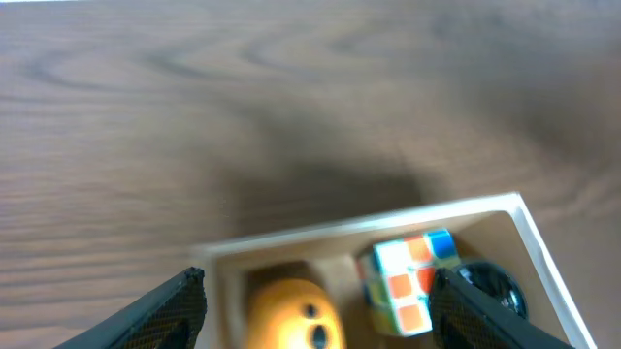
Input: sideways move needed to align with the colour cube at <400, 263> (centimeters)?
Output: 5.8 cm to the right
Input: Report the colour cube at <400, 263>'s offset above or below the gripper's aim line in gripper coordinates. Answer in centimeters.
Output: 7.1 cm down
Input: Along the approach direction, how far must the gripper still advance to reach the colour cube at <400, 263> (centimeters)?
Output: ~9.0 cm
